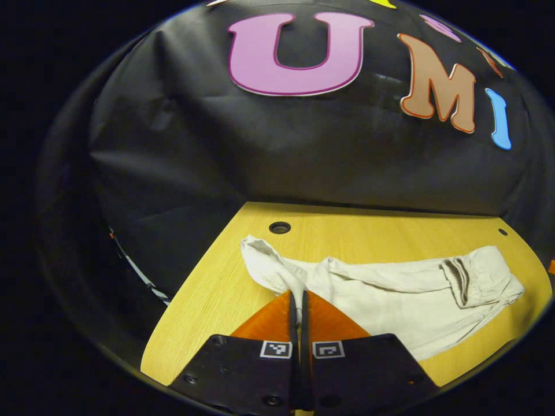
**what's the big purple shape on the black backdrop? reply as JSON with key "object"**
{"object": "letter U"}

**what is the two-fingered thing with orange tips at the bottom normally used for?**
It's used for grasping and moving objects.

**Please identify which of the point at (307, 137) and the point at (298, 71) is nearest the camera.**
point at (298, 71)

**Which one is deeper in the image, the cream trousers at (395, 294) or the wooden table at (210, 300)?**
wooden table

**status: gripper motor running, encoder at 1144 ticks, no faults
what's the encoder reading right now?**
The encoder is at 1144 ticks.

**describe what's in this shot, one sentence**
A gripper with orange fingers is at a cream piece of fabric lying on a light wooden table, with colourful letters on a black backdrop behind.

